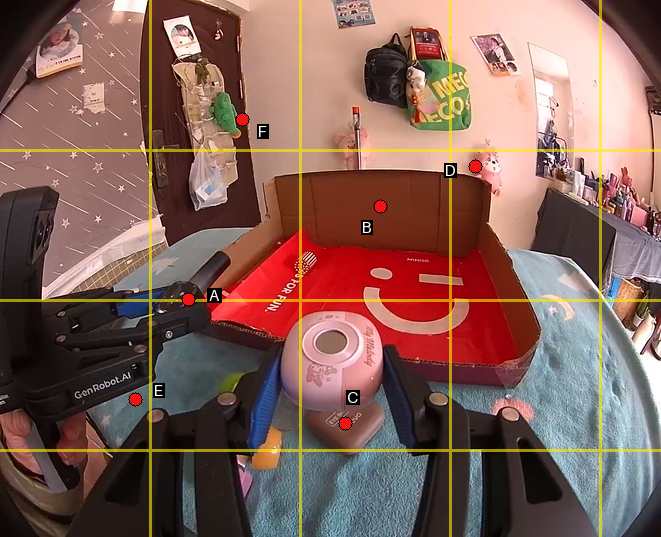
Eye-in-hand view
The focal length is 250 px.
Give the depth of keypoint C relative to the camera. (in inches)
approximately 6.4 inches
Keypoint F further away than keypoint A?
yes
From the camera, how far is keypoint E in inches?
approximately 7.5 inches
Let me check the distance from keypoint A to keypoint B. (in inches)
approximately 12.7 inches
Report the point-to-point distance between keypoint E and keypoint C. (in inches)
approximately 8.9 inches
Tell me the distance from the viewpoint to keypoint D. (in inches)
approximately 43.7 inches
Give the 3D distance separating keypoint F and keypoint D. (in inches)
approximately 54.4 inches
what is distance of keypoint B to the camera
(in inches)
approximately 15.1 inches
